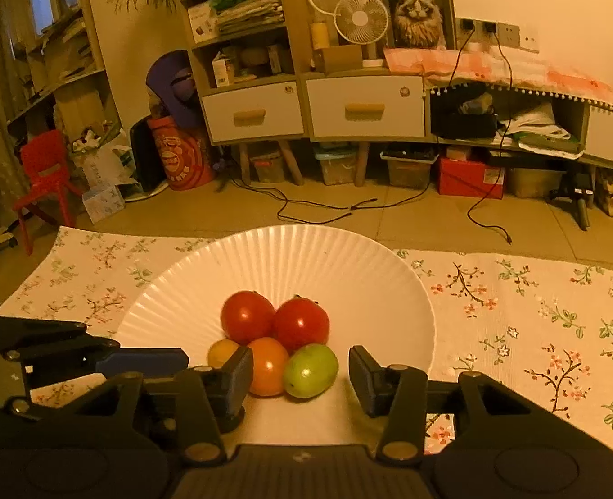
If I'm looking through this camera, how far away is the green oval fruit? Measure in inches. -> 7 inches.
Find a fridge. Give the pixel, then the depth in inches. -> Not in this picture.
